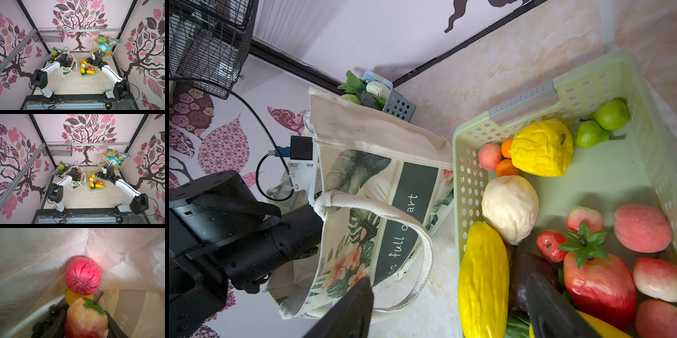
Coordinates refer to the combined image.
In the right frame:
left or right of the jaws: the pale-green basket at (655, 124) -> right
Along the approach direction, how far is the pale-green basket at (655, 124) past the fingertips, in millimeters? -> 93
